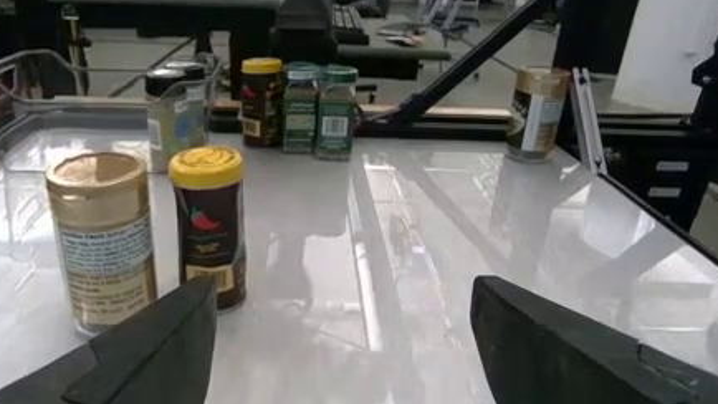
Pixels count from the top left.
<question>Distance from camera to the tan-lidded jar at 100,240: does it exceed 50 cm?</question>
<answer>No</answer>
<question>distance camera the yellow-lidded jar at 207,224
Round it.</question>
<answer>34 cm</answer>
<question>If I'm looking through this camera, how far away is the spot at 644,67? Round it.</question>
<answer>370 cm</answer>
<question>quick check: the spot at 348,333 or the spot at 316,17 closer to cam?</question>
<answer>The spot at 348,333</answer>
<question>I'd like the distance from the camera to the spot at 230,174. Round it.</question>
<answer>33 cm</answer>
